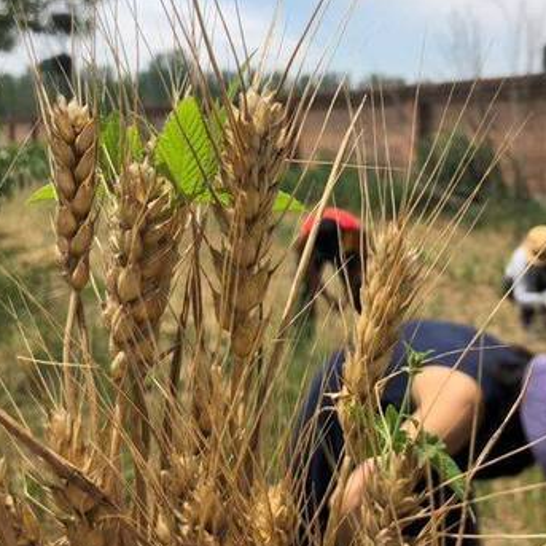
The depth of the dark blue shirt at 481,448 is 2.8 metres.
